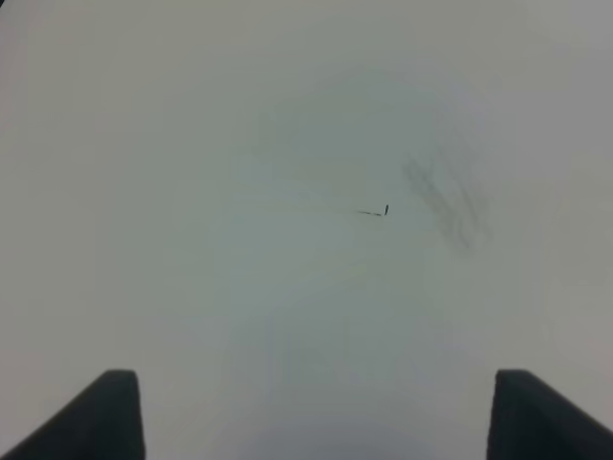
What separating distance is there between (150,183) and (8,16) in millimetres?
187

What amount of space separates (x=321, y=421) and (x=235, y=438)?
4.6 cm

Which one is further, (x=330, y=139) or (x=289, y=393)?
(x=330, y=139)

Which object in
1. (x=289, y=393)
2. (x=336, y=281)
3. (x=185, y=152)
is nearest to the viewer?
(x=289, y=393)

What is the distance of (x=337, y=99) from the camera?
0.44 metres

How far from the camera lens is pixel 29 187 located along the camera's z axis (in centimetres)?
41.0

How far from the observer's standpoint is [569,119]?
0.44 metres

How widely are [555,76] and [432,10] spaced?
0.10 m

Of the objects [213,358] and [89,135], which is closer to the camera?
[213,358]

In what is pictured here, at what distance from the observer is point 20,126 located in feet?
1.41

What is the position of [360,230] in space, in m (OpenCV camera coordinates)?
(0.033, 0.000, 0.398)

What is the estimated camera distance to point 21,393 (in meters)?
0.35

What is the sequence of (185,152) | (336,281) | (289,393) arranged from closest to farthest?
(289,393) → (336,281) → (185,152)

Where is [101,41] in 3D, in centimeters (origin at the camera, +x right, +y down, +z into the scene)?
(-14.8, -13.6, 46.6)

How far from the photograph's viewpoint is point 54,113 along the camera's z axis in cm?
43.6

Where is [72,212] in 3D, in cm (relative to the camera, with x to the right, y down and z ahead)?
(-14.6, -1.1, 40.1)

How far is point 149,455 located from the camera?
33.4 cm

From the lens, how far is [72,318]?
0.37 m

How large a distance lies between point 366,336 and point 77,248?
0.18 metres

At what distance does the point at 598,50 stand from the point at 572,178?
114 mm

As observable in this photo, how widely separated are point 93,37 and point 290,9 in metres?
0.14

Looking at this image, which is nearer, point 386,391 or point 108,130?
point 386,391

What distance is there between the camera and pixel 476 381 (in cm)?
35.6
